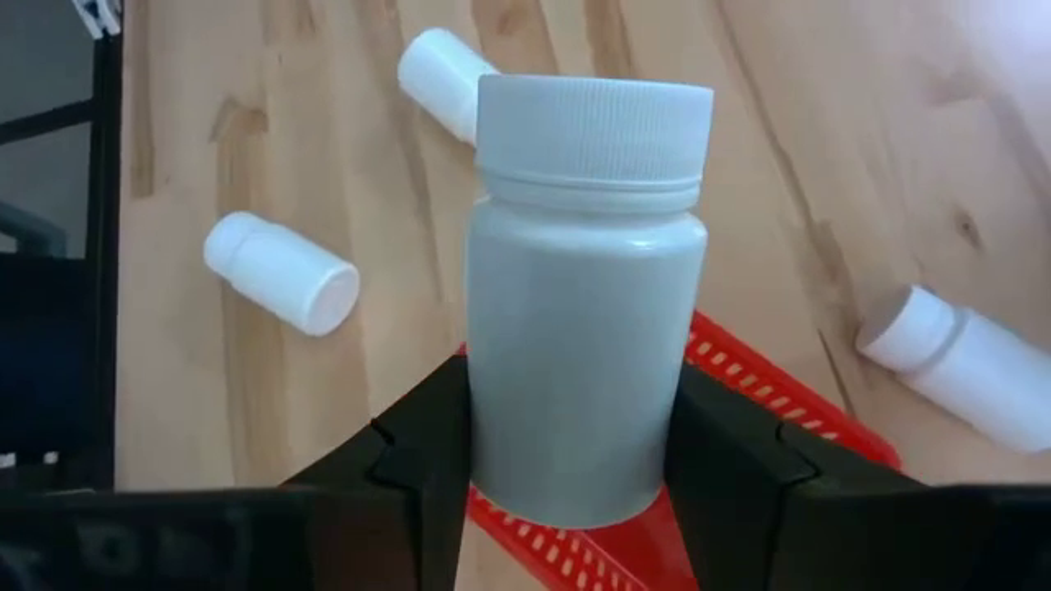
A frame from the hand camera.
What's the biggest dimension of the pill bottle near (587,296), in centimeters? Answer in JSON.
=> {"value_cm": 6.8}
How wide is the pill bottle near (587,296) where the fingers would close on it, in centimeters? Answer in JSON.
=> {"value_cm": 3.5}
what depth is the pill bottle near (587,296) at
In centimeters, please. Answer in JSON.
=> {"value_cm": 7.4}
